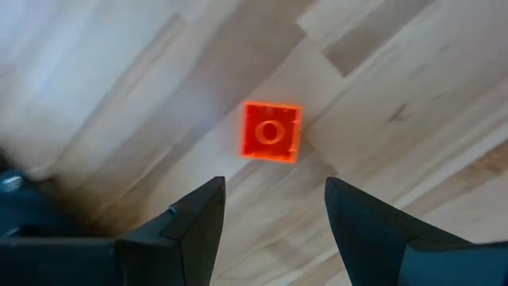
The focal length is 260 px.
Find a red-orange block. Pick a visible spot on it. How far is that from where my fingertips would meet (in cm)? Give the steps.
Where the fingertips would meet: pixel (279, 190), depth ≈ 11.0 cm
Red-orange block: pixel (272, 120), depth ≈ 14.6 cm
Ahead = object depth − fingertip depth = 14.6 − 11.0 = 3.6 cm
Right of the fingertips ≈ -0.1 cm
Down from the fingertips ≈ -3.3 cm
Distance = √(ahead² + right² + down²) = √(3.6² + (-0.1)² + (-3.3)²) = 4.9 cm
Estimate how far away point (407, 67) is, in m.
0.15
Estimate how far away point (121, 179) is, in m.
0.19
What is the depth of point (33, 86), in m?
0.18
